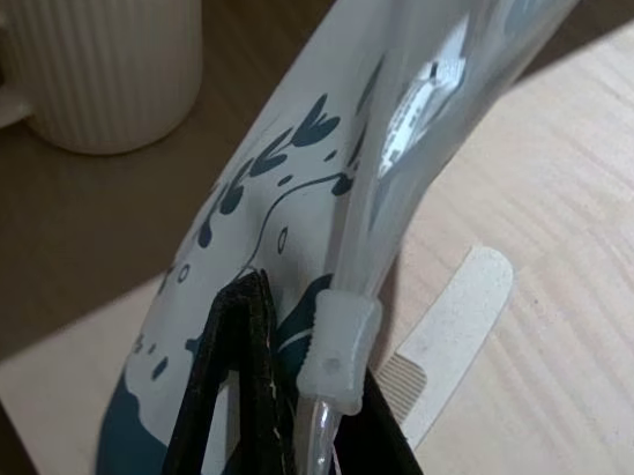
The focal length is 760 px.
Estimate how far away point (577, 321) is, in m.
0.304
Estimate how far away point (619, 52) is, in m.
0.366
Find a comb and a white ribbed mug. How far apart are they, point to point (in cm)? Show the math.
Comb: at (454, 325), depth ≈ 30.1 cm
White ribbed mug: at (90, 26), depth ≈ 28.0 cm
Gap across the image ≈ 18.1 cm
Depth gap = 30.1 − 28.0 = 2.1 cm
Straight-line distance = √(gap across the image² + depth gap²) = √(18.1² + 2.1²) = 18.2 cm
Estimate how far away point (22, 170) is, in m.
0.342
